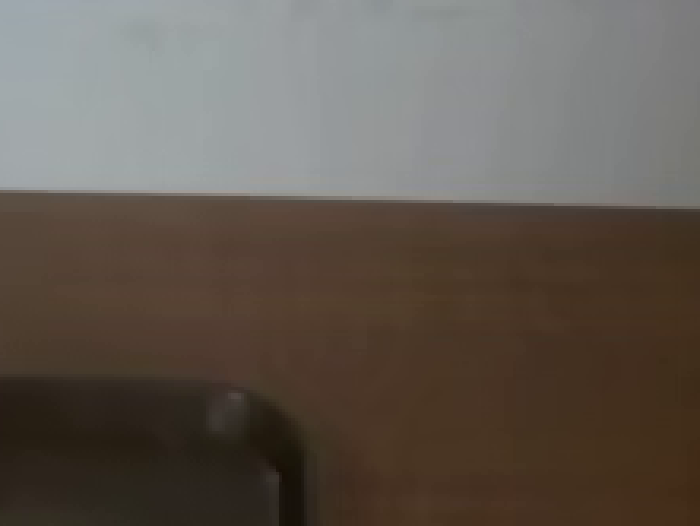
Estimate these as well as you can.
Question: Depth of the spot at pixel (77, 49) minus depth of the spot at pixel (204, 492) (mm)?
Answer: approximately 209 millimeters

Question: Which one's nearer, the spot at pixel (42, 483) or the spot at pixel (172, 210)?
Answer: the spot at pixel (42, 483)

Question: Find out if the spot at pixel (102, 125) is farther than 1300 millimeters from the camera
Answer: no

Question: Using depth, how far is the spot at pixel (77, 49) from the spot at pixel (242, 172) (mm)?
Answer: approximately 119 millimeters

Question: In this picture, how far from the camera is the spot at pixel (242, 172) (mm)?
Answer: approximately 617 millimeters

